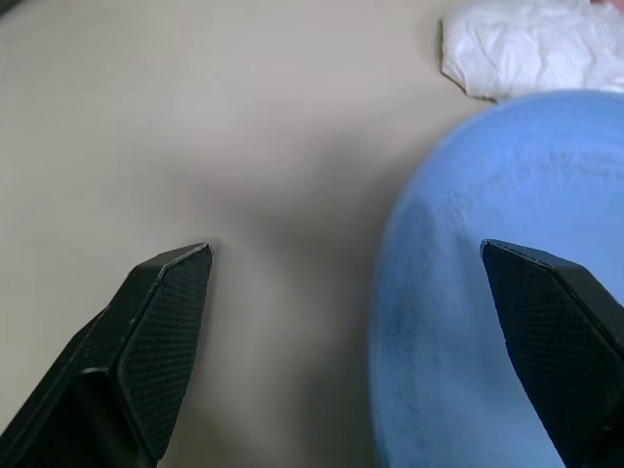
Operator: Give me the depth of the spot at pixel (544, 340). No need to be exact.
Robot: 7 centimetres
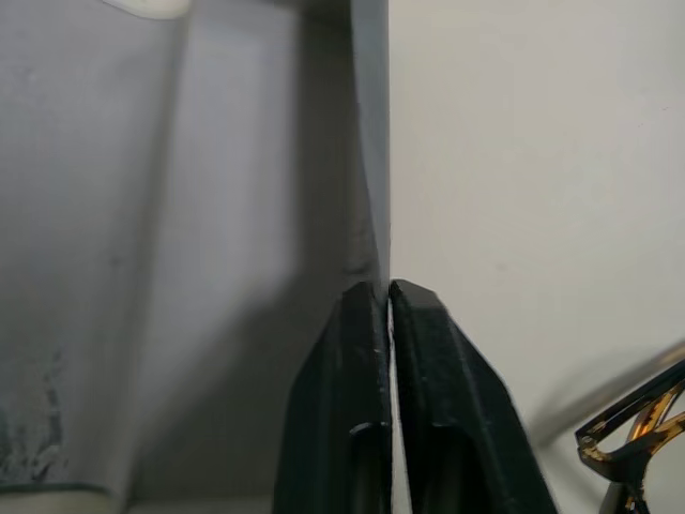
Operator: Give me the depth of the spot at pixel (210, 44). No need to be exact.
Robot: 13 centimetres
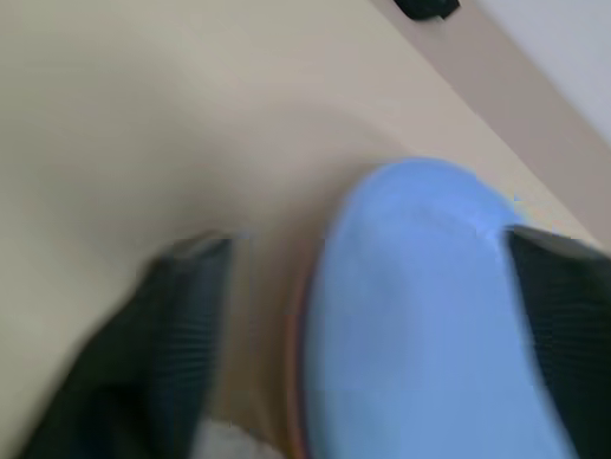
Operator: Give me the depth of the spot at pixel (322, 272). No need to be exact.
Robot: 16 centimetres
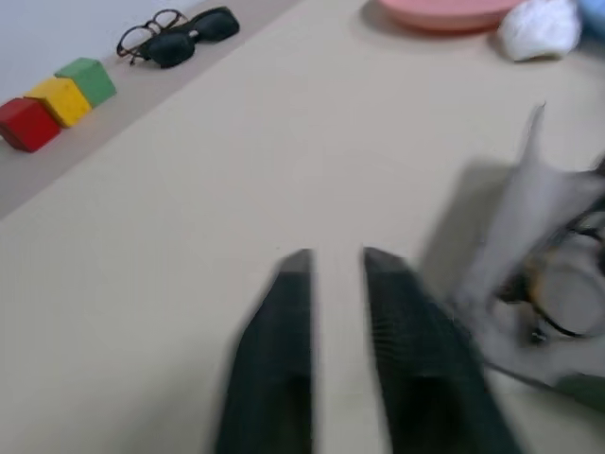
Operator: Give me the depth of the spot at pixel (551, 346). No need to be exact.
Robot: 18 centimetres
